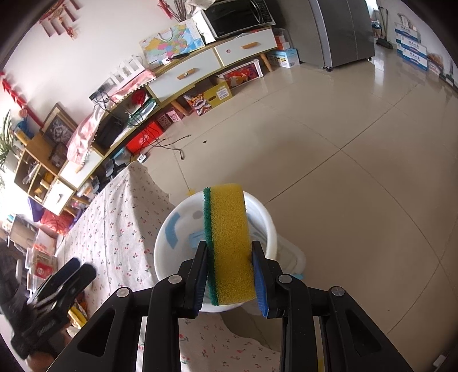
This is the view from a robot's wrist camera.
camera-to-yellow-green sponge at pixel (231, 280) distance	0.10 m
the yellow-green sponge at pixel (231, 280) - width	0.03 m
